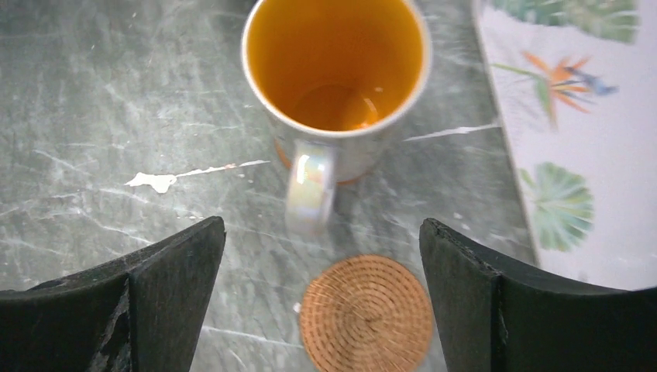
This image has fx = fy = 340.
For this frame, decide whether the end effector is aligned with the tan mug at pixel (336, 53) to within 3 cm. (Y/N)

Y

